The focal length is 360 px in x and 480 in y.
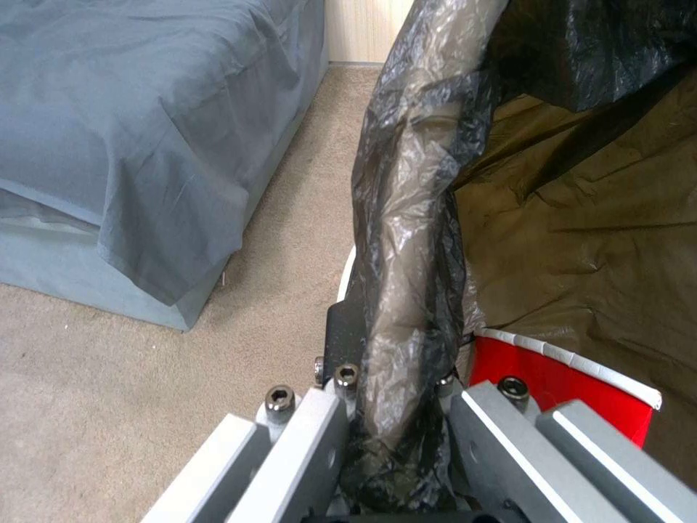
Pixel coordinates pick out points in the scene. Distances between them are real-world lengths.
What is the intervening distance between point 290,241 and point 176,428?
30.5 cm

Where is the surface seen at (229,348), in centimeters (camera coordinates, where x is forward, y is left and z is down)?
(56.9, 19.0, 9.8)

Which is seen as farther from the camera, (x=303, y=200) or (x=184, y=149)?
(x=303, y=200)

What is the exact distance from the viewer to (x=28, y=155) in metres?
0.387

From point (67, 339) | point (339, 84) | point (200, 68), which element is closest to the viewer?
point (200, 68)

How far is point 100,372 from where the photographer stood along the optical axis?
557 millimetres

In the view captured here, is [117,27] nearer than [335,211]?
Yes

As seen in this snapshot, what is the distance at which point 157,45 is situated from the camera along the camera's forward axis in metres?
0.481

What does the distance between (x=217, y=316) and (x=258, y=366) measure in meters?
0.113

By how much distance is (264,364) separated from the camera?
55.0cm

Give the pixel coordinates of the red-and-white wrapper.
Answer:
[573,384]

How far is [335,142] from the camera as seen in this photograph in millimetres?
832

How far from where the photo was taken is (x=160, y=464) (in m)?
0.479

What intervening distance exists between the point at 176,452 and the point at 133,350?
0.170m

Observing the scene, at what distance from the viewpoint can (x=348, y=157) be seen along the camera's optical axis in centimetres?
80.5

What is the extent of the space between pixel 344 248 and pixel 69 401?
0.469m

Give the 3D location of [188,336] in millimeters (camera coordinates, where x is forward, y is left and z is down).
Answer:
(585, 264, 87)

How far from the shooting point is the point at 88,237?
0.458 meters
